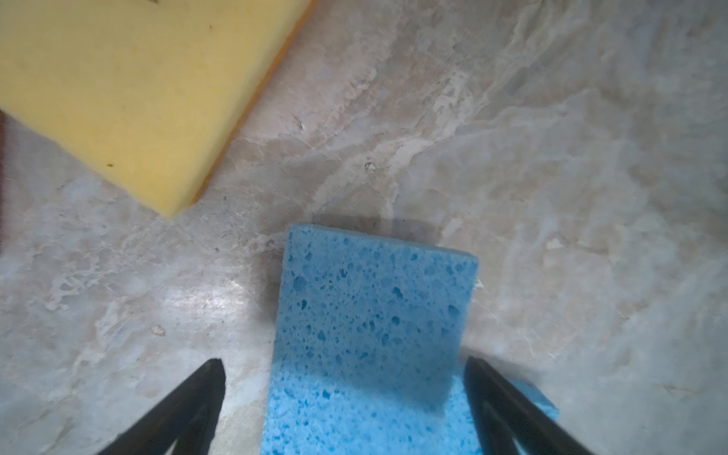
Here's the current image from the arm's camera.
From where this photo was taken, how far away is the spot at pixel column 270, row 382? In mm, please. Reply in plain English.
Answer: The camera is separated from the spot at pixel column 270, row 382 by 113 mm.
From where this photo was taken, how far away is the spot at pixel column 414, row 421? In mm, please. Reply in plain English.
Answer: The camera is separated from the spot at pixel column 414, row 421 by 108 mm.
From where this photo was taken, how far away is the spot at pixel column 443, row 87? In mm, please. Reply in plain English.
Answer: The camera is separated from the spot at pixel column 443, row 87 by 109 mm.
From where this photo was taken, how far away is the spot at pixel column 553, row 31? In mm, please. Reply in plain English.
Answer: The camera is separated from the spot at pixel column 553, row 31 by 108 mm.
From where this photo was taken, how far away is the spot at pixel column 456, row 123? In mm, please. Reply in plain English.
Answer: The camera is separated from the spot at pixel column 456, row 123 by 112 mm.
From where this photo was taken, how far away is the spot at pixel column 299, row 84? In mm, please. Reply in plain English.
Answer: The camera is separated from the spot at pixel column 299, row 84 by 105 mm.
